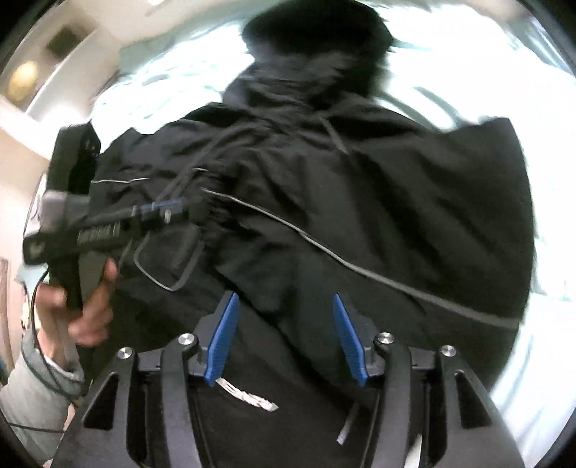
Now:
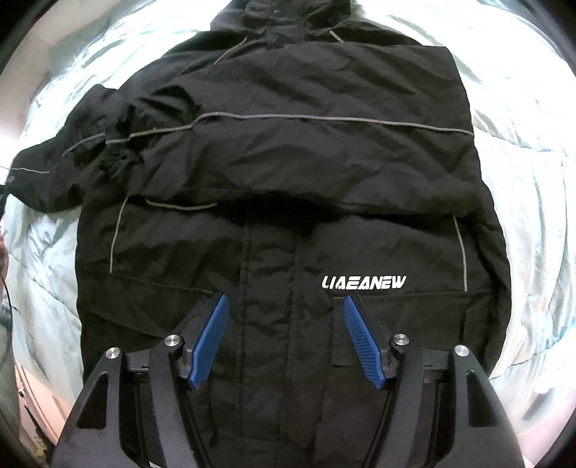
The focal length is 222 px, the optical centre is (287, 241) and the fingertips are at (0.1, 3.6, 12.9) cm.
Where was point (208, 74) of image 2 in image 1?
[192, 169]
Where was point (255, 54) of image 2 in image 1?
[234, 152]
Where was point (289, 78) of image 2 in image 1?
[245, 200]
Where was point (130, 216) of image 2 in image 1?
[127, 264]
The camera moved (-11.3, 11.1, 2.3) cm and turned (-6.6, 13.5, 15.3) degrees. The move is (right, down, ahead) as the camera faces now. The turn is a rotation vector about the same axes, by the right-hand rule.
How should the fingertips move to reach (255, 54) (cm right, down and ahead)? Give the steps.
Same point in image 1: (234, 152)
Lens distortion: noticeable, but triangulation still works here
With the camera's turn undone = (234, 152) rotated by (6.6, -13.5, -15.3) degrees = (140, 137)
Parallax in x = 140 - 255 = -115 px
Pixels from centre = 140 - 287 = -147 px
Depth = (focal length · move right - pixels from centre · move ahead) / parallax = (222 · (-11.3) - (-147) · 2.3) / (-115) = (-2508.6 - (-338.1)) / (-115) = -2170.5 / (-115) = 18.9 cm
Right of the camera ≈ -3.7 cm
Down from the camera ≈ -21.9 cm
Offset = (right, down, depth) - fingertips = (-3.7, -21.9, 18.9) - (0.1, 3.6, 12.9) = (-3.8, -25.5, 6.0) cm
Would the fingertips close on that exact spot? no
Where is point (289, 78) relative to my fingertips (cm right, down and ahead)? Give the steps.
Same point in image 1: (245, 200)
Lens distortion: noticeable, but triangulation still works here
With the camera's turn undone = (245, 200) rotated by (6.6, -13.5, -15.3) degrees = (171, 190)
Parallax in x = 171 - 289 = -118 px
Pixels from centre = 171 - 287 = -116 px
Depth = (focal length · move right - pixels from centre · move ahead) / parallax = (222 · (-11.3) - (-116) · 2.3) / (-118) = (-2508.6 - (-266.8)) / (-118) = -2241.8 / (-118) = 19.0 cm
Right of the camera ≈ 0.2 cm
Down from the camera ≈ -17.3 cm
Offset = (right, down, depth) - fingertips = (0.2, -17.3, 19.0) - (0.1, 3.6, 12.9) = (0.1, -20.9, 6.1) cm
Would the fingertips close on that exact spot? no
